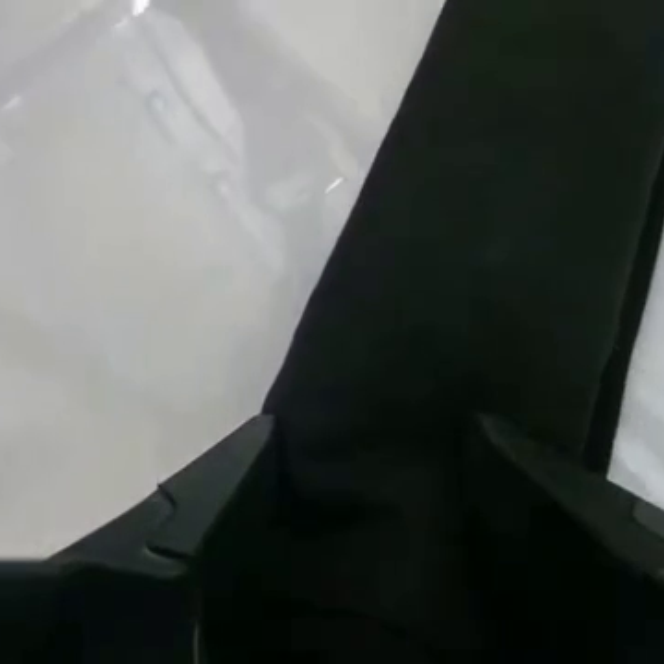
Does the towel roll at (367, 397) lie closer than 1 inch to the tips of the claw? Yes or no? yes
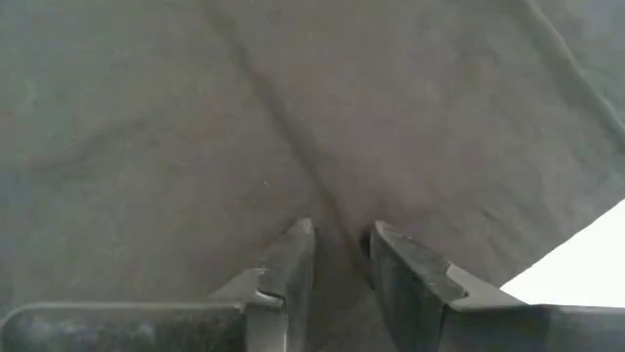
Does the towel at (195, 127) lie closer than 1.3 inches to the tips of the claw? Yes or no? no
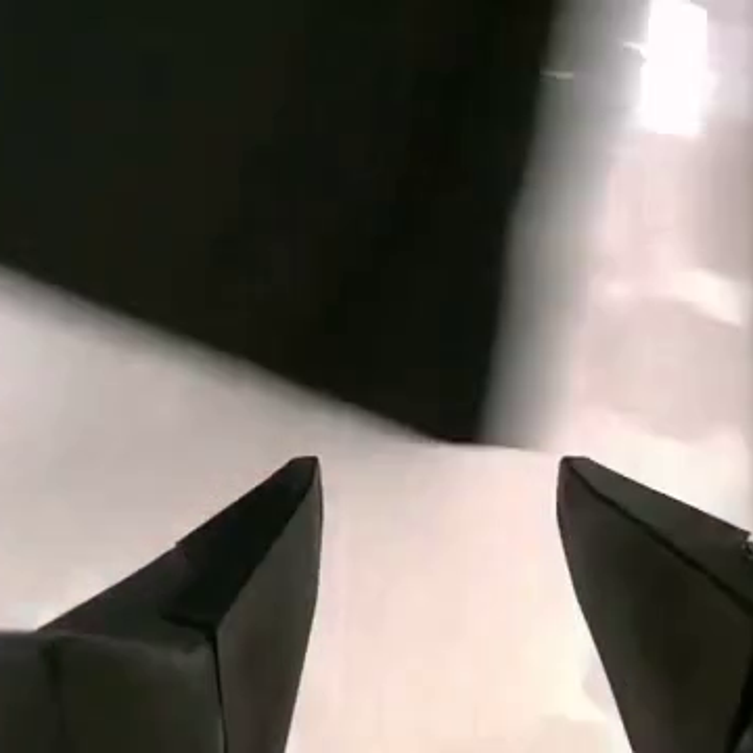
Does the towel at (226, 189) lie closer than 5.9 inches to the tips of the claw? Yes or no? yes
